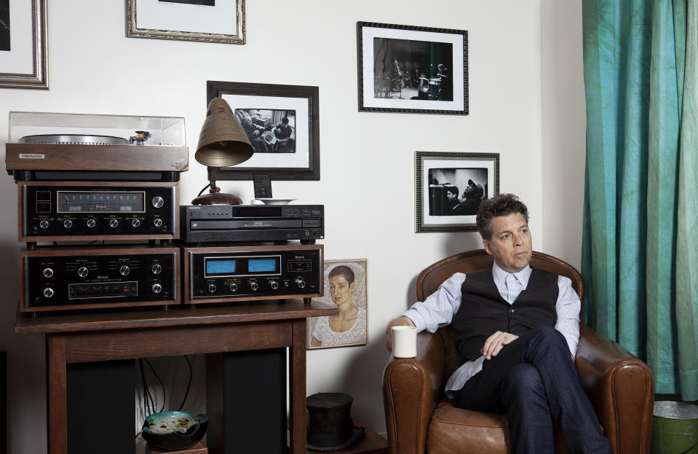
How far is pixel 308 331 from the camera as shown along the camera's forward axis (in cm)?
284

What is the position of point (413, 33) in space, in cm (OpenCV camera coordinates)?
(30, -89, 297)

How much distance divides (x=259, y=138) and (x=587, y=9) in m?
1.47

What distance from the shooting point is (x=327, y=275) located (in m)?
2.84

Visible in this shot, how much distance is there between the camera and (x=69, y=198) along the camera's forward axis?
74.6 inches

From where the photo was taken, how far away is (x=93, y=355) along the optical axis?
185cm

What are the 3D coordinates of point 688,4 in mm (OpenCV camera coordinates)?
(1212, -794, 2295)

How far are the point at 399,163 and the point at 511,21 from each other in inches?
36.8

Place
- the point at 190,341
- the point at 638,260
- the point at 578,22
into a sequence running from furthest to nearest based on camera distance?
1. the point at 578,22
2. the point at 638,260
3. the point at 190,341

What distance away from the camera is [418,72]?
118 inches

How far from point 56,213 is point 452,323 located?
4.98 ft

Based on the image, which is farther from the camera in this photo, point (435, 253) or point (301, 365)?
point (435, 253)

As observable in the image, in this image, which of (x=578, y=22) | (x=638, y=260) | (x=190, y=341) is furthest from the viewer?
(x=578, y=22)

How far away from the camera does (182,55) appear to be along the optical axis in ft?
8.61

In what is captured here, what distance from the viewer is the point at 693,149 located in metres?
2.31

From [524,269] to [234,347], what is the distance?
1189 millimetres

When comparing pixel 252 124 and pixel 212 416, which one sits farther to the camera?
pixel 252 124

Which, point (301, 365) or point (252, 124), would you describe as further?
point (252, 124)

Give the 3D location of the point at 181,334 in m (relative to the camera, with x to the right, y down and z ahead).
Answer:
(-0.50, 0.32, 1.94)

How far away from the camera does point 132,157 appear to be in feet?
6.41

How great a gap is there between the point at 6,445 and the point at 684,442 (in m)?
2.52

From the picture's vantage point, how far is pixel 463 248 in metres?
3.11

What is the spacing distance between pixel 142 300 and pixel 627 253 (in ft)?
5.92
